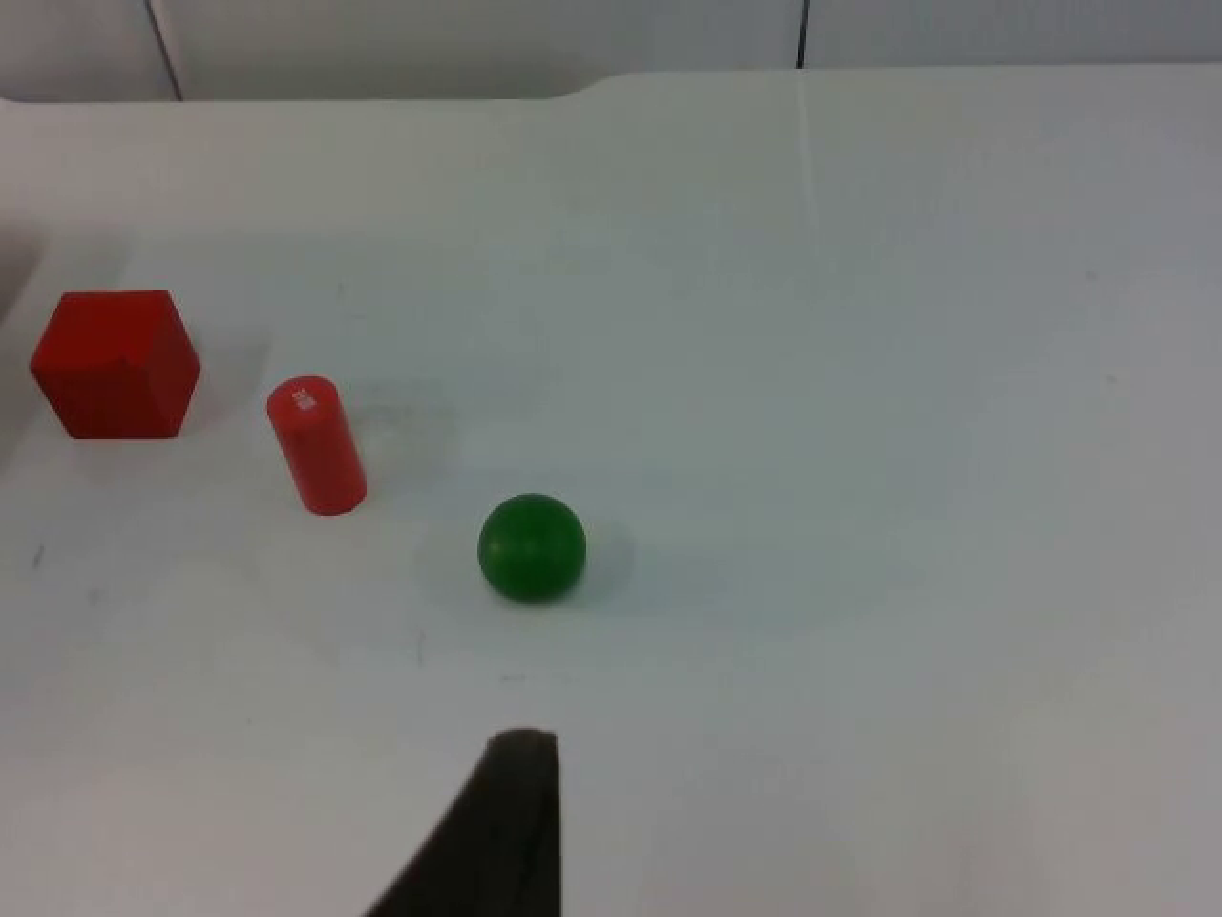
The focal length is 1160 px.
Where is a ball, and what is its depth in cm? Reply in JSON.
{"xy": [531, 547], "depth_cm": 45.5}
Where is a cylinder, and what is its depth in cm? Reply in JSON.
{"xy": [319, 446], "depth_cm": 47.7}
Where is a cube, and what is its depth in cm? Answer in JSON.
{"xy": [115, 365], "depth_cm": 50.8}
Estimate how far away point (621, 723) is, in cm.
43.9
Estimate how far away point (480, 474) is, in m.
0.523
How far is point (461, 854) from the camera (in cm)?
8.9
